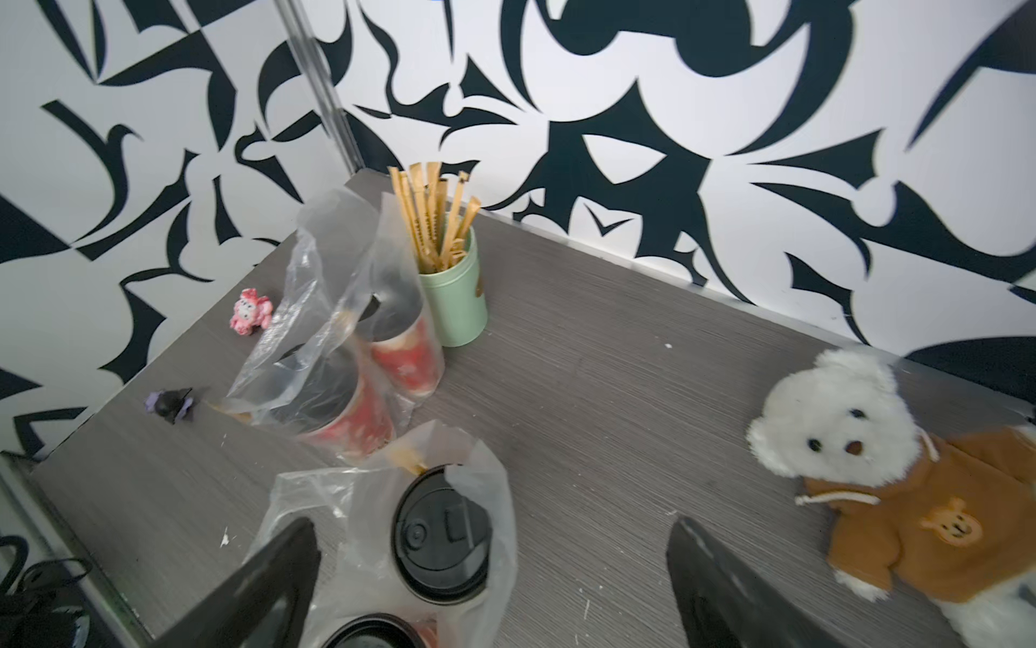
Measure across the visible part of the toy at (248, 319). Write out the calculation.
True span ≈ 6.4 cm
Endpoints: (241, 334), (261, 297)
Span in the image = √((261 − 241)² + (334 − 297)²) = 42 px
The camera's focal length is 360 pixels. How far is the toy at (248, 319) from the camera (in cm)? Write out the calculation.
Depth = focal length × true span ÷ span in the image = 360 × 6.4 ÷ 42 = 54.9 cm
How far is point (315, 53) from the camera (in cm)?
67.9
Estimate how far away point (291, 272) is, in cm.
30.8
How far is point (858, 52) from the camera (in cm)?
33.6
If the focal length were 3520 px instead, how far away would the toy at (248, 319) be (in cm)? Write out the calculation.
Depth = focal length × true span ÷ span in the image = 3520 × 6.4 ÷ 42 = 536.4 cm
